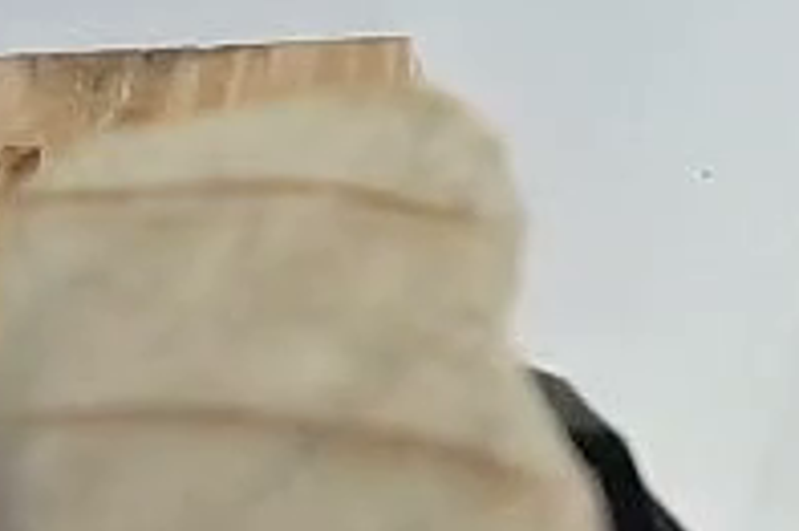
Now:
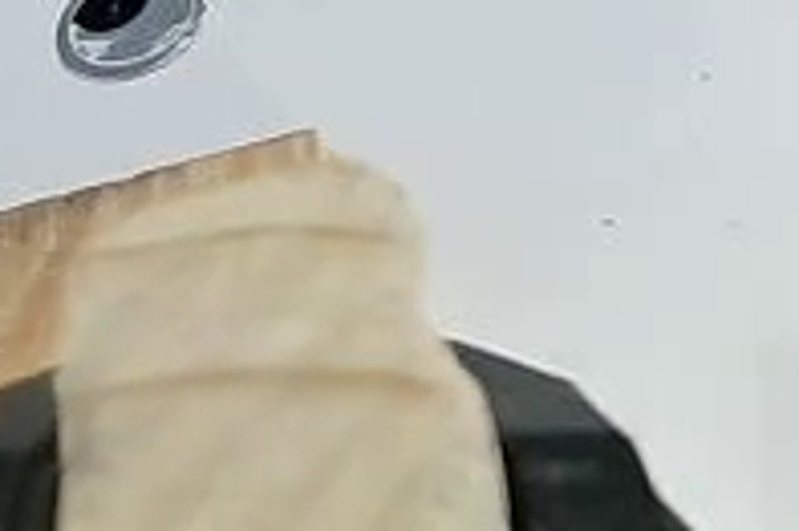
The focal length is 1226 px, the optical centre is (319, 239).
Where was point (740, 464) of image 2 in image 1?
[748, 443]
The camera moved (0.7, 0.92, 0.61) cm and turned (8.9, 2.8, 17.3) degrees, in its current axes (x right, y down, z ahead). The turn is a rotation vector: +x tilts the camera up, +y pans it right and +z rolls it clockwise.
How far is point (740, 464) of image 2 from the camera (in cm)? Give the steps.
In image 1: (748, 443)
Lens distortion: small
Corrected for the turn = (748, 443) rotated by (-8.9, -2.8, -17.3) degrees = (765, 505)
Parallax in y = 505 - 464 = 41 px
Pixels from centre = 505 - 239 = 266 px
Depth = (focal length * move down - pixels from centre * move ahead) / parallax = (1226 * 0.92 - 266 * 0.61) / 41 = (1127.92 - 162.26) / 41 = 965.66 / 41 = 23.6 cm
